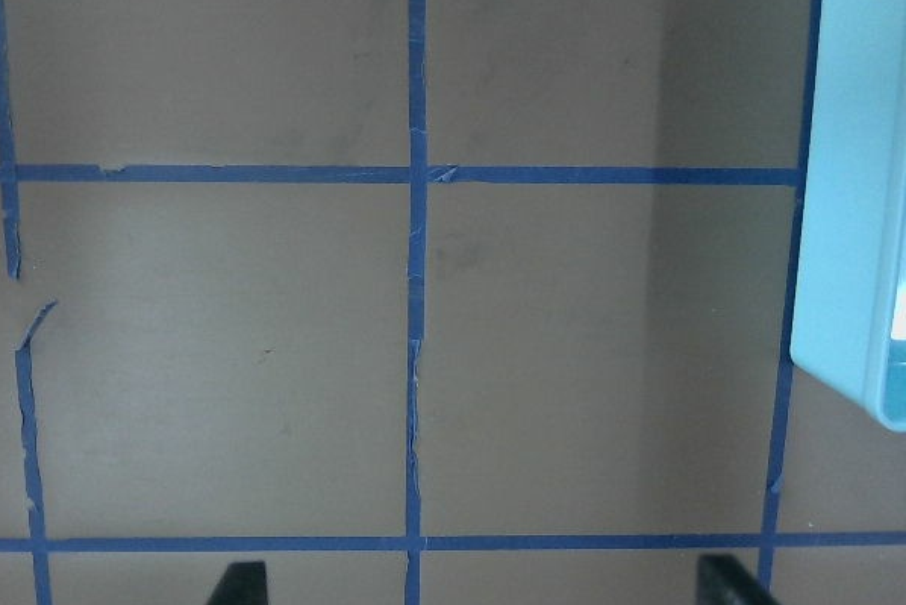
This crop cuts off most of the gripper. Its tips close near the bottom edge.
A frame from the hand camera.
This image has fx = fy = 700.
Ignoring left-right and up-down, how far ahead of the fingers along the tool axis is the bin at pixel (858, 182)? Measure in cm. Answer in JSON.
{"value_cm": 22.3}
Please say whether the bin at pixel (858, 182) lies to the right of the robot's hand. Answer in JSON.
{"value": true}
